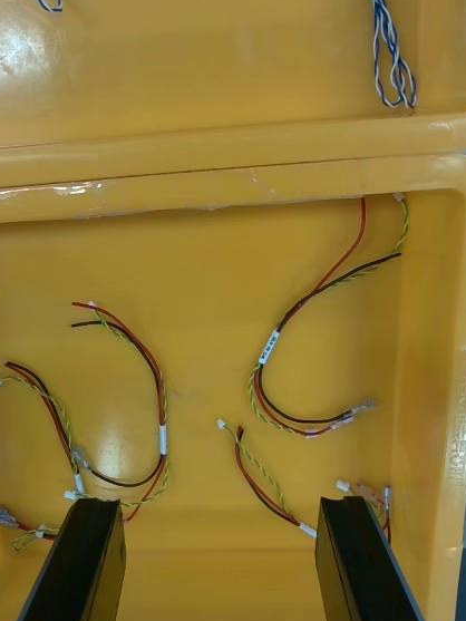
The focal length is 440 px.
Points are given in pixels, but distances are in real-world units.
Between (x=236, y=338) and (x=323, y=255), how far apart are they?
0.075 m

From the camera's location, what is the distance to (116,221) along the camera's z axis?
0.853ft

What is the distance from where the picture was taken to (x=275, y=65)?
0.752 ft

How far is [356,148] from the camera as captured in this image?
0.183 m

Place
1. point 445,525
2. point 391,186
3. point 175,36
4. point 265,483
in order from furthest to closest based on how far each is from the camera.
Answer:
point 265,483 → point 445,525 → point 175,36 → point 391,186

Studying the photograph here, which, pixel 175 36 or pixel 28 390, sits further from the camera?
pixel 28 390

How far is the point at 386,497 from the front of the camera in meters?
0.318

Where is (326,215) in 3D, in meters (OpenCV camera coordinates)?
(0.054, -0.055, 0.255)

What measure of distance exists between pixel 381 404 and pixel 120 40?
27.0 cm

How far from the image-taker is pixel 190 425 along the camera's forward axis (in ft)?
1.008

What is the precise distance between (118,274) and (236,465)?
159 mm

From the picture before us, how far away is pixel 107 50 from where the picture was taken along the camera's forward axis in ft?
0.748

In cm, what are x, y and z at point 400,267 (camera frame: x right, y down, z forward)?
(10.0, -2.6, 26.4)

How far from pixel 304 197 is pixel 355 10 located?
0.112 meters

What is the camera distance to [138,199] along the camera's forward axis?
192 mm

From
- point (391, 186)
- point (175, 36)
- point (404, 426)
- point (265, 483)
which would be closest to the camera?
point (391, 186)

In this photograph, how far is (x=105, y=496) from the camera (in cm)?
33.1

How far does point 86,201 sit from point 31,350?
0.464 feet

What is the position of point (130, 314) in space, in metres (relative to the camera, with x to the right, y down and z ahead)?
(-0.065, 0.003, 0.280)

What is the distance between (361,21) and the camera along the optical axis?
22.1 cm

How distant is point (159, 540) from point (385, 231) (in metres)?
0.281

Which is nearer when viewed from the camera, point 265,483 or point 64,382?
point 64,382

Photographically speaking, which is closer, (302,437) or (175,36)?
(175,36)
